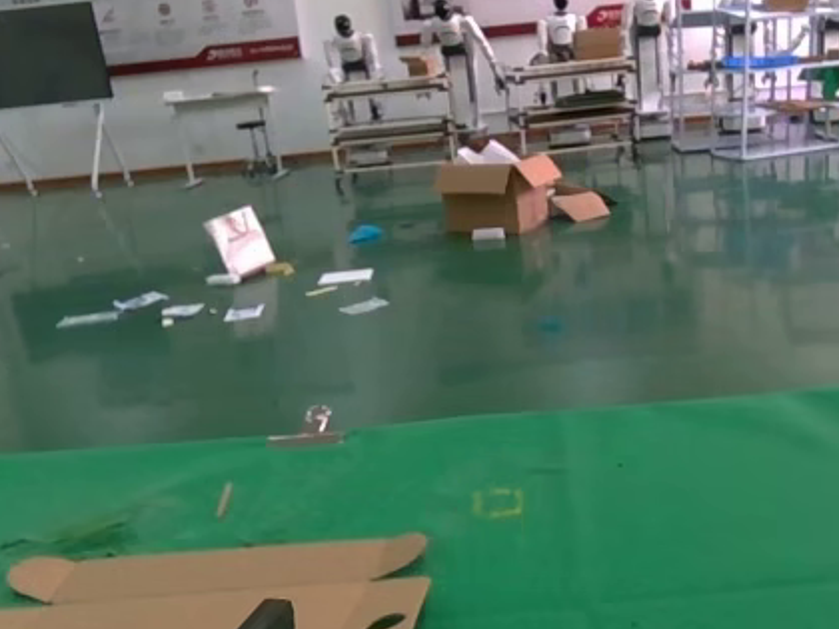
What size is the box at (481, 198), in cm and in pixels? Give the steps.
True span ≈ 58.9 cm
Opposite edges: (443, 201), (547, 193)
Span in pixels = sqrt((547 - 443)^2 + (201 - 193)^2) = 104 px
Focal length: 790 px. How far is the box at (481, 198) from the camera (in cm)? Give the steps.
Distance from the camera = focal length * true span / span in pixels = 790 * 58.9 / 104 = 447.4 cm
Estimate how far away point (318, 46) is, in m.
6.661
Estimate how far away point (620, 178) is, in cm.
577.9
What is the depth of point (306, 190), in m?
6.239
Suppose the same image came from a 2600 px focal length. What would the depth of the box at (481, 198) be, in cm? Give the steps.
Distance from the camera = focal length * true span / span in pixels = 2600 * 58.9 / 104 = 1472.5 cm
